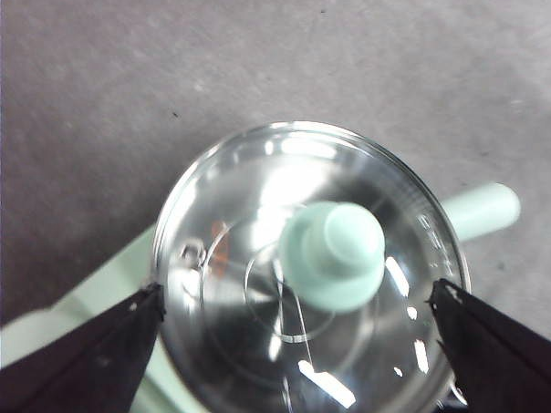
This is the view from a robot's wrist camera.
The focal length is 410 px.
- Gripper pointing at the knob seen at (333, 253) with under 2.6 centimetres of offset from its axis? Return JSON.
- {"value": true}
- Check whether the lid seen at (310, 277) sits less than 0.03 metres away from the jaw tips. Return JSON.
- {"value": false}
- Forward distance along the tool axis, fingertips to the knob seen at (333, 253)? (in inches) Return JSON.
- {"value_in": 1.5}
